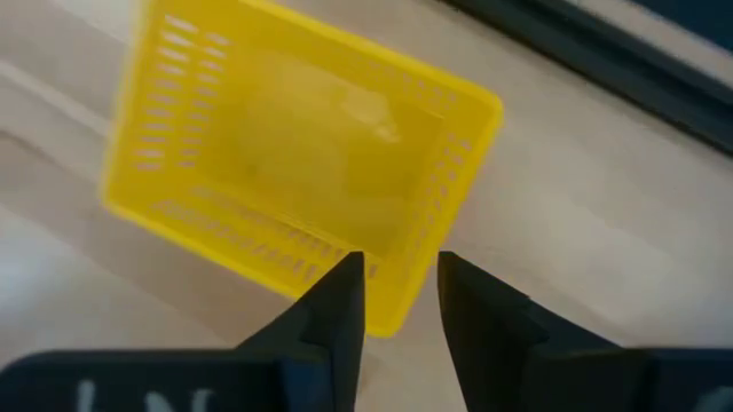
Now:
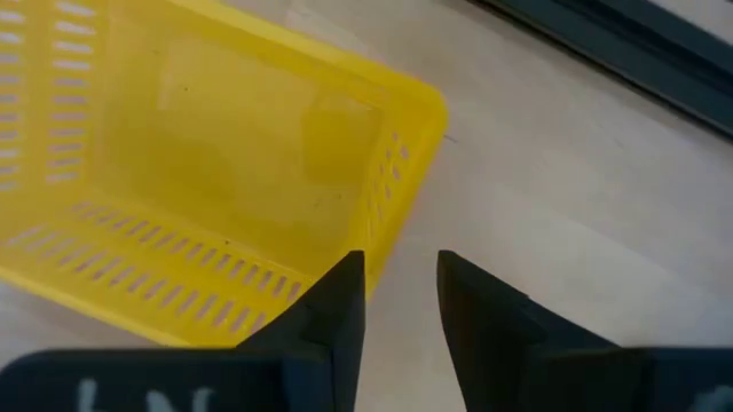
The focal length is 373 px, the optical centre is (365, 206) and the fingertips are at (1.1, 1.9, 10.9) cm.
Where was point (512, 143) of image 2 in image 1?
[545, 149]
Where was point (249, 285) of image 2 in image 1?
[326, 256]
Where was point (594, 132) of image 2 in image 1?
[611, 141]
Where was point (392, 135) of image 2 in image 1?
[449, 136]
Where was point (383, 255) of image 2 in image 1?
[437, 241]
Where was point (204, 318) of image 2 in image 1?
[296, 273]
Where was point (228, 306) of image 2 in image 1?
[313, 267]
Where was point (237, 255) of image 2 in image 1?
[312, 236]
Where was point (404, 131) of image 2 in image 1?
[462, 131]
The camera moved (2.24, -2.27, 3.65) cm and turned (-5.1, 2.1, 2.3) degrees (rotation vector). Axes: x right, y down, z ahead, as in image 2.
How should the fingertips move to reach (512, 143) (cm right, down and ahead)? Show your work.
Same point in image 1: (545, 149)
Lens distortion: small
Corrected for the turn = (545, 149) rotated by (5.1, -2.1, -2.3) degrees = (528, 109)
Shift in y = 109 - 143 = -34 px
Pixels from centre = 109 - 206 = -97 px
Depth = (focal length · move down - pixels from centre · move ahead) / shift = (373 · (-2.27) - (-97) · 3.65) / (-34) = (-846.71 - (-354.05)) / (-34) = -492.66 / (-34) = 14.5 cm
Right of the camera = (x - centre x) · depth / focal length = (512 - 365) · 14.5 / 373 = 5.7 cm
Down from the camera = (y - centre y) · depth / focal length = (143 - 206) · 14.5 / 373 = -2.4 cm
Offset = (right, down, depth) - fingertips = (5.7, -2.4, 14.5) - (1.1, 1.9, 10.9) = (4.6, -4.3, 3.6) cm
Between the fingers? no
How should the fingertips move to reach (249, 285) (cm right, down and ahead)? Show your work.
Same point in image 1: (326, 256)
Lens distortion: small
Corrected for the turn = (326, 256) rotated by (5.1, -2.1, -2.3) degrees = (314, 224)
Shift in x = 314 - 249 = 65 px
Pixels from centre = 314 - 365 = -51 px
Depth = (focal length · move right - pixels from centre · move ahead) / shift = (373 · 2.24 - (-51) · 3.65) / 65 = (835.52 - (-186.15)) / 65 = 1021.67 / 65 = 15.7 cm
Right of the camera = (x - centre x) · depth / focal length = (249 - 365) · 15.7 / 373 = -4.9 cm
Down from the camera = (y - centre y) · depth / focal length = (285 - 206) · 15.7 / 373 = 3.3 cm
Offset = (right, down, depth) - fingertips = (-4.9, 3.3, 15.7) - (1.1, 1.9, 10.9) = (-6.0, 1.4, 4.8) cm
Between the fingers? no
